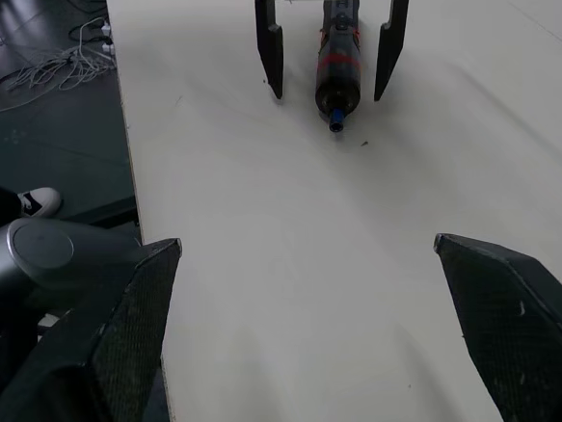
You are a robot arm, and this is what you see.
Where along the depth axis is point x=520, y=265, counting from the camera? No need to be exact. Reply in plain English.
From the viewpoint of this photo, point x=520, y=265 is 7 cm away.

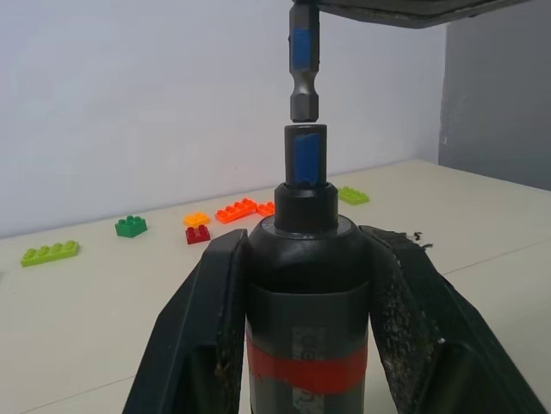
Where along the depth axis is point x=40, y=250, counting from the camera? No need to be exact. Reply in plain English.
From the viewpoint of this photo, point x=40, y=250 is 45 cm away.

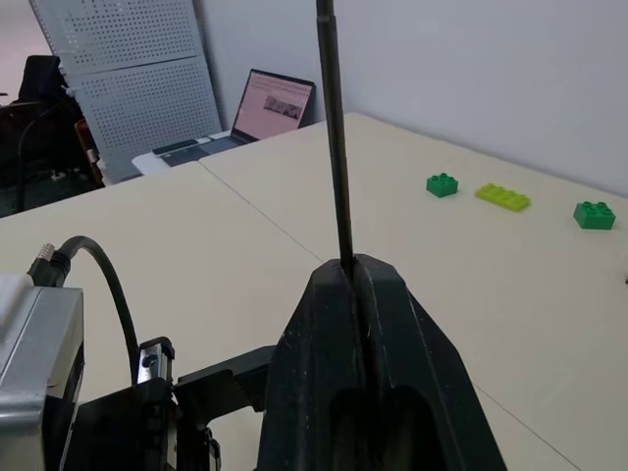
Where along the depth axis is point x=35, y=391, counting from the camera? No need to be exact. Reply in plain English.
From the viewpoint of this photo, point x=35, y=391 is 8 cm away.

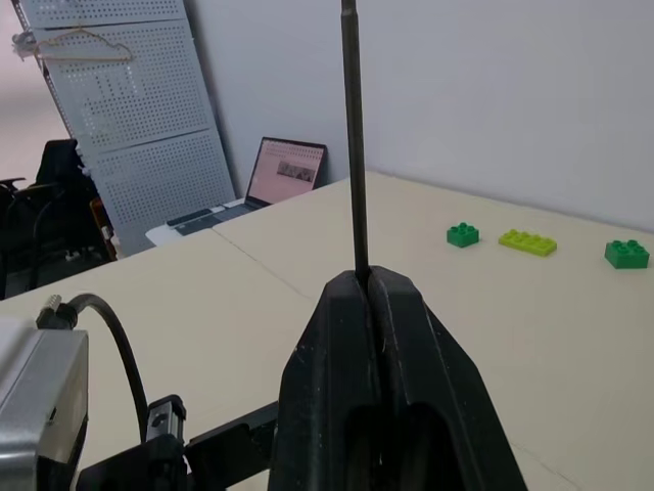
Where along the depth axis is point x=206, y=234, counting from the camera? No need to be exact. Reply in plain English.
From the viewpoint of this photo, point x=206, y=234 is 75 cm away.

